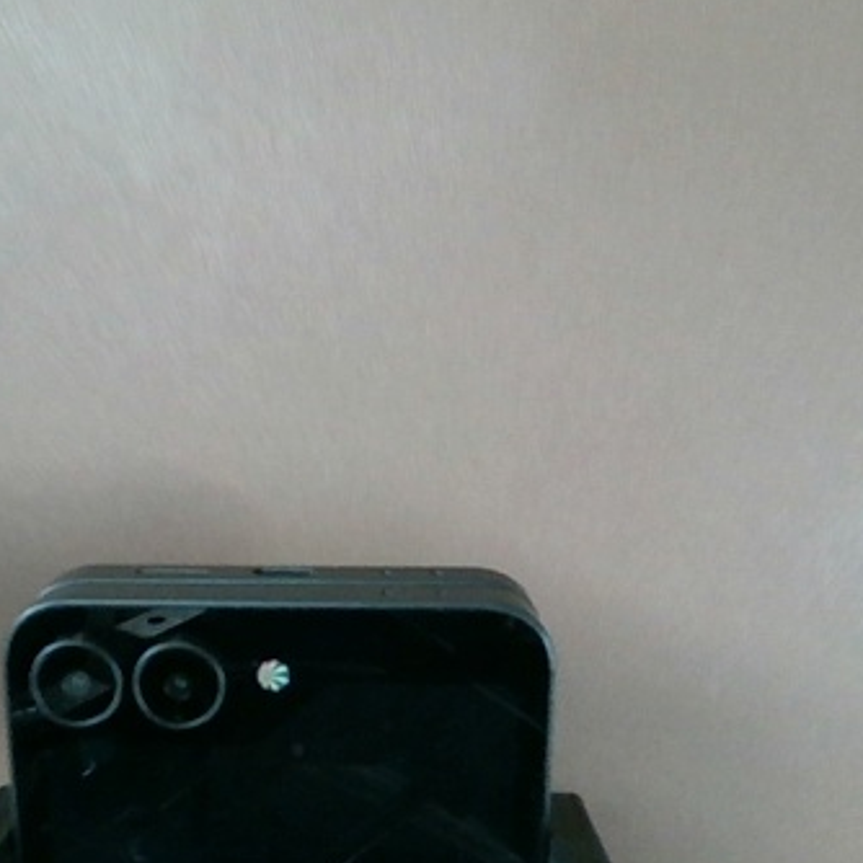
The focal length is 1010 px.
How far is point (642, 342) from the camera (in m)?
0.191
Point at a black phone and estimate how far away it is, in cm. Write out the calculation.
Pixel: (282, 768)
Edges: (19, 812), (546, 812)
Size in pixels = 546 − 19 = 527 px
Actual size ≈ 7.3 cm
Distance = focal length × actual size ÷ size in pixels = 1010 × 7.3 ÷ 527 = 14.0 cm
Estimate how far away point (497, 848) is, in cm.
13.9
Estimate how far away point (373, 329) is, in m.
0.185
